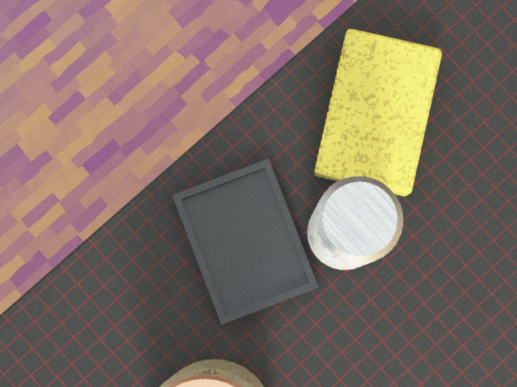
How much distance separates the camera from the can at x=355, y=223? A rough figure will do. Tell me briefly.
27 inches, roughly.

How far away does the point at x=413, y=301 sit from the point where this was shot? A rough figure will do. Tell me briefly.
Roughly 32 inches.

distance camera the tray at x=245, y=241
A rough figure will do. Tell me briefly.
It's about 33 inches away.

